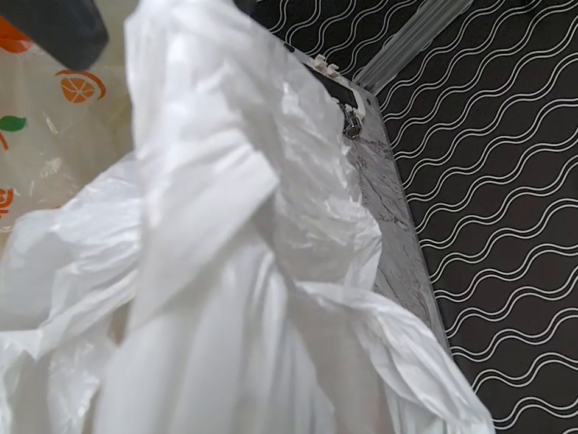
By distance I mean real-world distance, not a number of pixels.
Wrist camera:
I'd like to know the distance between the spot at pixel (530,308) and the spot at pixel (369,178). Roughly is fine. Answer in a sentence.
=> A straight line from the spot at pixel (530,308) to the spot at pixel (369,178) would be 28cm long.
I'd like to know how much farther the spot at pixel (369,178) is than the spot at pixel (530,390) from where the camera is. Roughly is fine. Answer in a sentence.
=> The spot at pixel (369,178) sits deeper in the scene than the spot at pixel (530,390), by 12cm.
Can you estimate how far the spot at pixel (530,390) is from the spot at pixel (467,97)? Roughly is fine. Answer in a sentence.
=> Going straight from the spot at pixel (467,97) to the spot at pixel (530,390) covers 42cm.
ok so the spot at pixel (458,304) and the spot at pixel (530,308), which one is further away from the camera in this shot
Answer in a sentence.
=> Measured from the camera, the farther of the spot at pixel (458,304) and the spot at pixel (530,308) is the spot at pixel (458,304).
